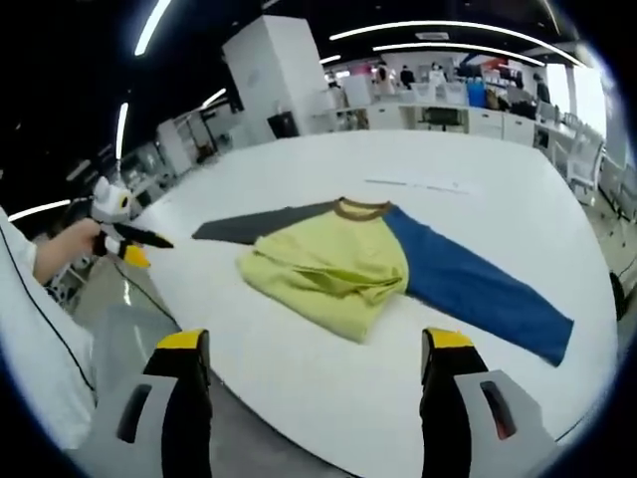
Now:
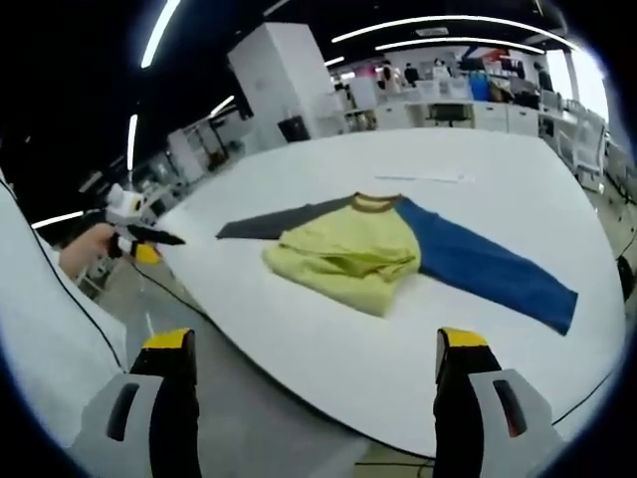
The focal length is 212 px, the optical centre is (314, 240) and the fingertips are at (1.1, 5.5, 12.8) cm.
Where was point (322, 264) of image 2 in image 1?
[299, 279]
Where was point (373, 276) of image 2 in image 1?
[354, 297]
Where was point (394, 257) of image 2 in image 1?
[379, 276]
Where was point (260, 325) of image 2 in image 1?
[229, 342]
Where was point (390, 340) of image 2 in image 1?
[370, 370]
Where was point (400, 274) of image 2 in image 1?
[384, 297]
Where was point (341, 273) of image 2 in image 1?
[319, 290]
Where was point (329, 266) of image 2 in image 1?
[306, 282]
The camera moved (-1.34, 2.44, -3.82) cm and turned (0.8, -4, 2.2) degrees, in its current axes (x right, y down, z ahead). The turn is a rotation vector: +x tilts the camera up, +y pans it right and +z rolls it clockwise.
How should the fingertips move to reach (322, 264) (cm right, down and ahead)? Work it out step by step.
In image 1: (299, 279)
Lens distortion: small
Corrected for the turn = (299, 279) rotated by (-0.8, 4, -2.2) degrees = (315, 282)
Parallax in y = 282 - 264 = 18 px
Pixels from centre = 282 - 240 = 42 px
Depth = (focal length × move down - pixels from centre × move ahead) / parallax = (212 × 2.44 - 42 × (-3.82)) / 18 = (517.28 - (-160.44)) / 18 = 677.72 / 18 = 37.7 cm
Right of the camera = (x - centre x) × depth / focal length = (322 - 314) × 37.7 / 212 = 1.4 cm
Down from the camera = (y - centre y) × depth / focal length = (264 - 240) × 37.7 / 212 = 4.3 cm
From the fingertips = (right, down, depth) - fingertips = (1.4, 4.3, 37.7) - (1.1, 5.5, 12.8) = (0.3, -1.2, 24.9) cm
Would the fingertips close on that exact spot? no
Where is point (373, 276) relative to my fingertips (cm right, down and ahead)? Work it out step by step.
In image 1: (354, 297)
Lens distortion: small
Corrected for the turn = (354, 297) rotated by (-0.8, 4, -2.2) degrees = (372, 299)
Parallax in y = 299 - 276 = 23 px
Pixels from centre = 299 - 240 = 59 px
Depth = (focal length × move down - pixels from centre × move ahead) / parallax = (212 × 2.44 - 59 × (-3.82)) / 23 = (517.28 - (-225.38)) / 23 = 742.66 / 23 = 32.3 cm
Right of the camera ≈ 9.3 cm
Down from the camera ≈ 5.7 cm
From the fingertips = (right, down, depth) - fingertips = (9.3, 5.7, 32.3) - (1.1, 5.5, 12.8) = (8.2, 0.2, 19.5) cm
Would the fingertips close on that exact spot? no
